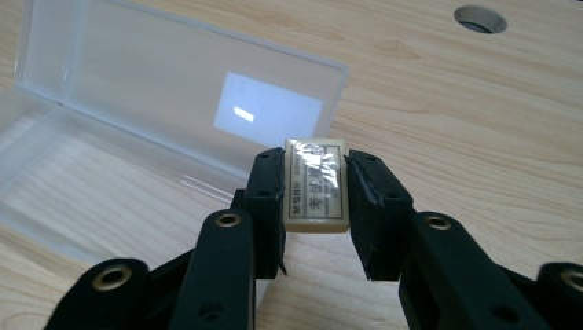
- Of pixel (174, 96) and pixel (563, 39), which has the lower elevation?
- Pixel (563, 39) is lower.
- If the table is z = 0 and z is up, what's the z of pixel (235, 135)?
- It's 3.0 centimetres up.
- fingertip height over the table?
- The tips are 6.5 centimetres up.
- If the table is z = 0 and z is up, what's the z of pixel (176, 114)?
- It's 3.0 centimetres up.
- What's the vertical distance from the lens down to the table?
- It's 16.2 centimetres up.
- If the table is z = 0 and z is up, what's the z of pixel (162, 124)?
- It's 2.5 centimetres up.
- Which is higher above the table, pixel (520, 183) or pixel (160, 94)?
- It's pixel (160, 94).
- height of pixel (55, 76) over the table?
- It's 2.7 centimetres up.
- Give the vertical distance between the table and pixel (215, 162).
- It's 1.9 centimetres up.
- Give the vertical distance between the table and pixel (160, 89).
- It's 3.7 centimetres up.
